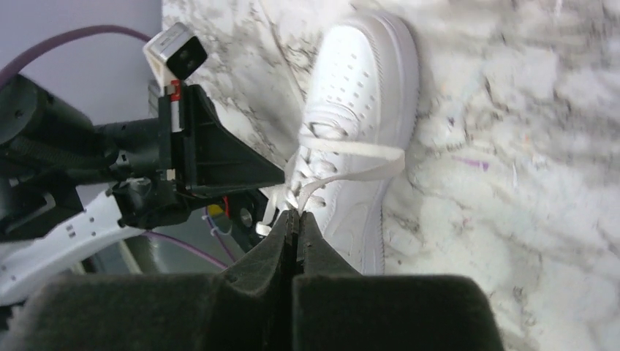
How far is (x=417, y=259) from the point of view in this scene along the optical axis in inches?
11.39

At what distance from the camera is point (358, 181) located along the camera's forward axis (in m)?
0.237

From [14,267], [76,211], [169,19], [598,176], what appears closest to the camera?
[598,176]

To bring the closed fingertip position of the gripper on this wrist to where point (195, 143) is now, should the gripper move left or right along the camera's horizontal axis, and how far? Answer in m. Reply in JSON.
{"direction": "left", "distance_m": 0.099}

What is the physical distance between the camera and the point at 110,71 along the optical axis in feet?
1.912

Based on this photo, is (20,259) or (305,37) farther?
(20,259)

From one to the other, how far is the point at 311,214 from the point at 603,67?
18.0cm

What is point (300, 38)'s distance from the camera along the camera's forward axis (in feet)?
1.059

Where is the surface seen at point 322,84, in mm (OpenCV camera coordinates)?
(8, -70, 239)

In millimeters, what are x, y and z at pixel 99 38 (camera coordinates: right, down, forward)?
(-365, -240, 541)

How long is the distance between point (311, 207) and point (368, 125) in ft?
0.233

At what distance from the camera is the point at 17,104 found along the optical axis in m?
0.216

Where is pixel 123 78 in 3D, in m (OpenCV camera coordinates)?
(-0.362, -0.190, 0.606)

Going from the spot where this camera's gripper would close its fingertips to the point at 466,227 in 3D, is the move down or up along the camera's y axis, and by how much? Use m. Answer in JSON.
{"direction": "down", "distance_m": 0.021}

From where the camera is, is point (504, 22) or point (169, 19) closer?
point (504, 22)

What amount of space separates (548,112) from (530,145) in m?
0.023

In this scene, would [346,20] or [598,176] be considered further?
[346,20]

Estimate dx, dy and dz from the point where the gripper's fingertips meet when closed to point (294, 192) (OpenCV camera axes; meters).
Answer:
(-0.008, -0.007, 0.091)

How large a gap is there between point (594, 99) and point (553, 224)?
80 mm

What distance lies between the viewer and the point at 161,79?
0.289m

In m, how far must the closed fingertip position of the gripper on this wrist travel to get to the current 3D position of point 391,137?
0.119

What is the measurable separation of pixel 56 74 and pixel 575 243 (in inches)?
28.25

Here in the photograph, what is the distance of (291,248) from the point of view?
9.9 centimetres

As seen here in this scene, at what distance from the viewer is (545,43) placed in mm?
187

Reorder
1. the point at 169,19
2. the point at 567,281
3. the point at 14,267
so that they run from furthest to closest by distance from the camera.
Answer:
the point at 169,19, the point at 14,267, the point at 567,281

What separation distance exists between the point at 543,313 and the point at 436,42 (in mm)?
209

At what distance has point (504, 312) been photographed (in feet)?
0.800
